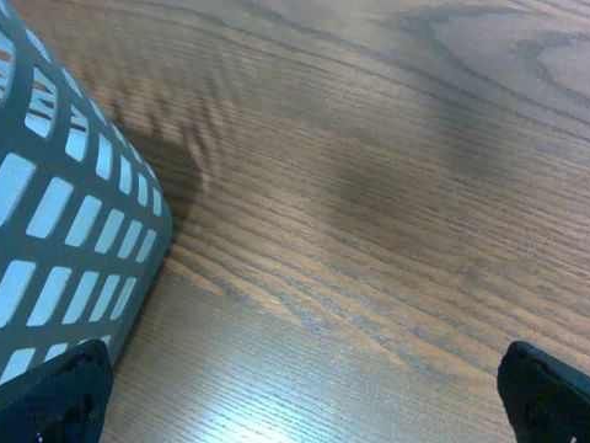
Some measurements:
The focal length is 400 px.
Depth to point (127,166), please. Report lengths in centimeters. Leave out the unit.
21.1
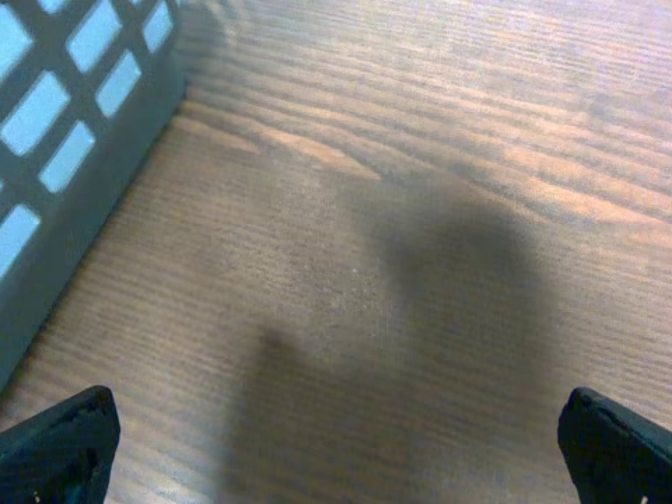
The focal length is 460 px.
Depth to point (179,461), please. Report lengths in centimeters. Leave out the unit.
16.6
